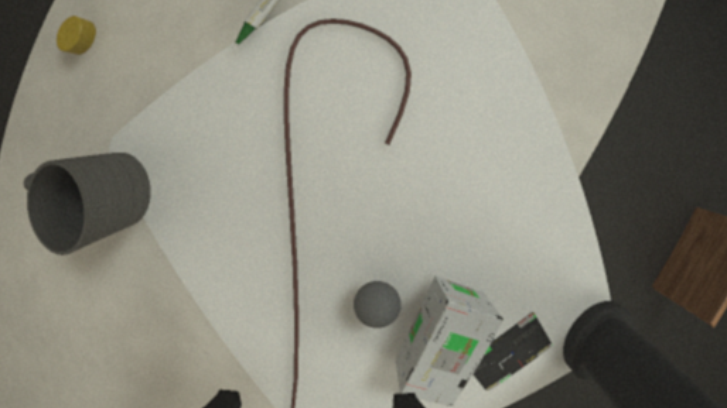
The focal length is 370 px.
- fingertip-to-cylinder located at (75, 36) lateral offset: left: 24.2cm
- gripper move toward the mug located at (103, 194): left: 17.0cm, then up: 5.7cm, then forward: 13.7cm
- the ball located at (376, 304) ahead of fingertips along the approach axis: 15.8cm
